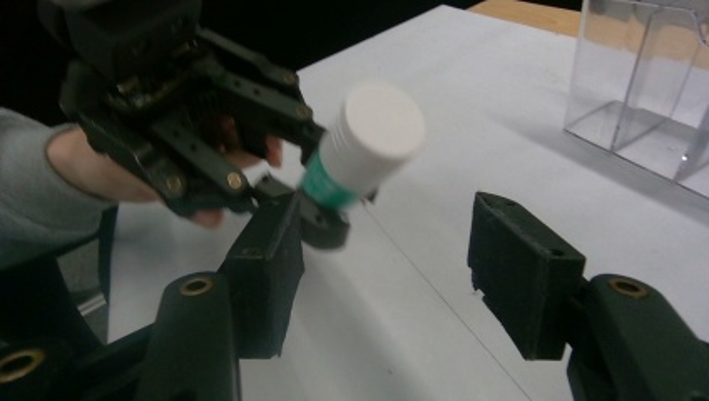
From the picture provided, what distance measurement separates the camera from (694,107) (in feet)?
0.628

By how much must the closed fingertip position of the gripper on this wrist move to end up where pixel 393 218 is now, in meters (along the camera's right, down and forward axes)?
(0.020, 0.006, 0.151)

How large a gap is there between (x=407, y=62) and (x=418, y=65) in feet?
0.067

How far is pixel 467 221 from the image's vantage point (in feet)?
0.804

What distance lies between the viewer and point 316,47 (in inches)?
36.65

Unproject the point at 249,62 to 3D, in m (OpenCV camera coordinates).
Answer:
(-0.051, -0.067, 0.176)

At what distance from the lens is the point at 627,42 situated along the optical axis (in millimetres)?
206

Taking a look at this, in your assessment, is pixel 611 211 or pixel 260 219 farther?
pixel 611 211

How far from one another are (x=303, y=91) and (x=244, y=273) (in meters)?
0.407

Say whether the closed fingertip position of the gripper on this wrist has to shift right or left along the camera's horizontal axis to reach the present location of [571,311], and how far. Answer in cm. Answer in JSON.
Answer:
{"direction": "right", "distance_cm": 3.3}

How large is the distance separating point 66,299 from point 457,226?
44.8cm

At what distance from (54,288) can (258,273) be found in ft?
1.535

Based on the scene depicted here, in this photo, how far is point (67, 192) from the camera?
0.225 metres

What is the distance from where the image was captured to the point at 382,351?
0.196m

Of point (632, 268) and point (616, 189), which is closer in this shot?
point (632, 268)

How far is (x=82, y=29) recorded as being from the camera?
0.130 meters

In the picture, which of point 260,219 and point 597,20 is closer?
point 260,219

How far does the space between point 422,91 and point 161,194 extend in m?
0.302

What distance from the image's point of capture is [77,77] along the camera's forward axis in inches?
5.64

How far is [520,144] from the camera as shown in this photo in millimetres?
285

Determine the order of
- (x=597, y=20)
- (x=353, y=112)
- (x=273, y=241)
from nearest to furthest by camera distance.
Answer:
(x=273, y=241) → (x=353, y=112) → (x=597, y=20)

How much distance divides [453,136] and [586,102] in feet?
0.324

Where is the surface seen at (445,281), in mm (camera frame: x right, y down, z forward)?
(55, 49, 217)

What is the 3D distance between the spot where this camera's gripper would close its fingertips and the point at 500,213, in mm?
37

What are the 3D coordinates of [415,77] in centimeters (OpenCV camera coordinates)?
(6.8, -13.6, 40.3)

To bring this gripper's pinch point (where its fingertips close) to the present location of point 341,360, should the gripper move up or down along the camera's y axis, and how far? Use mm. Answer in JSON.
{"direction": "down", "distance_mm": 81}

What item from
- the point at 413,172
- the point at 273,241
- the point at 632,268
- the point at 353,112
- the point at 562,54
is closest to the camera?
the point at 273,241
